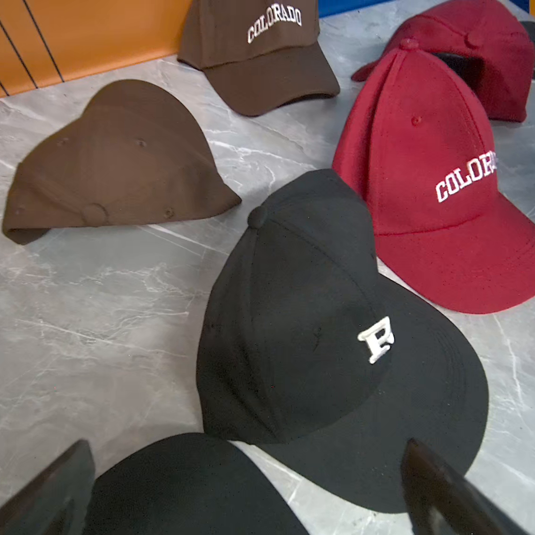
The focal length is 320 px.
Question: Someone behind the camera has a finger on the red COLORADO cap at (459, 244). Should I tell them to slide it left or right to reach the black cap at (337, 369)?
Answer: left

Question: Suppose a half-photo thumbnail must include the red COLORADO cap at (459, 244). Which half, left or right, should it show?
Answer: right

